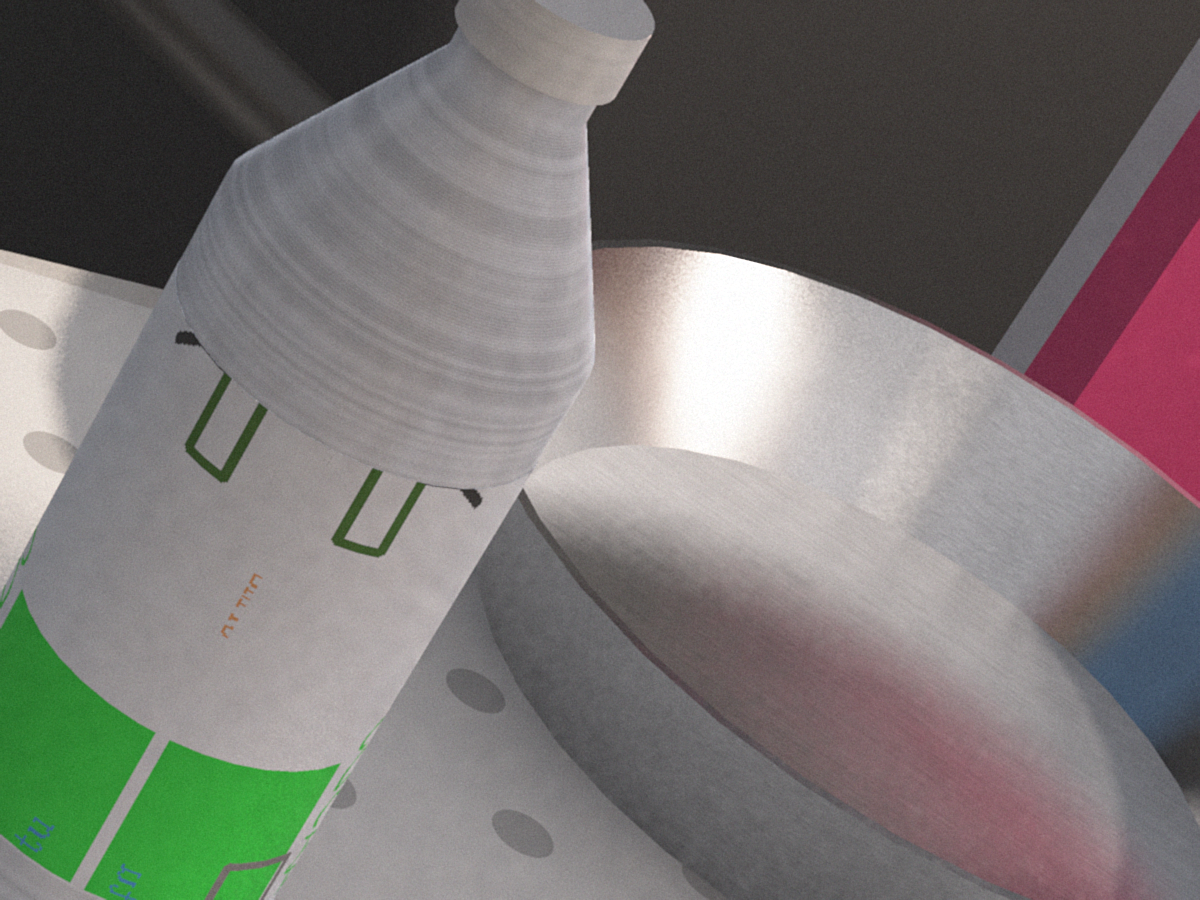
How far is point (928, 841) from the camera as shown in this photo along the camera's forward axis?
89.2 cm

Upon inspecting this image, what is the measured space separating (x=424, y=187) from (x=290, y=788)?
0.12 metres

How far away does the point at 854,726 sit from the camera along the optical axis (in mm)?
917

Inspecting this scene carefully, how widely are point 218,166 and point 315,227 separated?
0.62 meters

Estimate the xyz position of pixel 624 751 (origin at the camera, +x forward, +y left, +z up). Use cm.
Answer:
(83.5, -0.5, -6.1)

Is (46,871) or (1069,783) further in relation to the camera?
(1069,783)

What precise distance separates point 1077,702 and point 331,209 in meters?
0.37

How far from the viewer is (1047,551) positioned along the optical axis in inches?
39.61

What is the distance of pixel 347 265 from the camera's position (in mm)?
660

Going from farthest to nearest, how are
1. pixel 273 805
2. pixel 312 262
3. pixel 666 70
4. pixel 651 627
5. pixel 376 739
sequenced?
pixel 666 70
pixel 651 627
pixel 376 739
pixel 273 805
pixel 312 262

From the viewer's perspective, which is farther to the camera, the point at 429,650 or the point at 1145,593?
the point at 1145,593

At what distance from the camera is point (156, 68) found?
1.25 metres

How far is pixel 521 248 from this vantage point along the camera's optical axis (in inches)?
26.20

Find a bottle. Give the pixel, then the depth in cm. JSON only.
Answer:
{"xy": [303, 464], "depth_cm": 67.0}

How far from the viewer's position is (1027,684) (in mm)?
974

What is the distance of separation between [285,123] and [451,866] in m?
0.20

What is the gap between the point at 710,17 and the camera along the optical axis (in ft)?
4.28

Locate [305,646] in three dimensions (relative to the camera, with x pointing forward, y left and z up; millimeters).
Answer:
(688, 49, -33)
